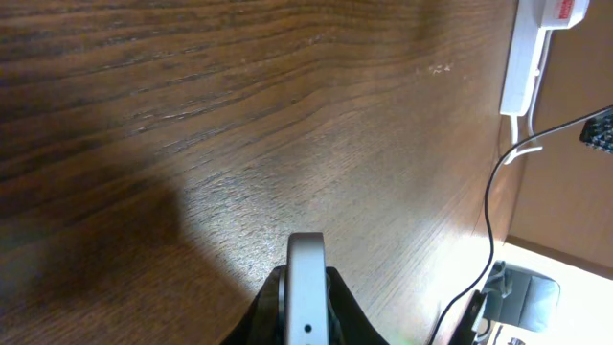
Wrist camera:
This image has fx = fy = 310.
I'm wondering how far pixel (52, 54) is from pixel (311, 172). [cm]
roughly 9.3 centimeters
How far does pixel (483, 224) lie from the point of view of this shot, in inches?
roughly 19.4 inches
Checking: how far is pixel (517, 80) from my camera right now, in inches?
roughly 14.7 inches
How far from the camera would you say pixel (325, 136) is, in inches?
roughly 5.3 inches
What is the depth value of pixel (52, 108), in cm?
roughly 6.5 centimeters
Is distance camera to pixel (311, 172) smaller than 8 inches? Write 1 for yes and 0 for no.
1
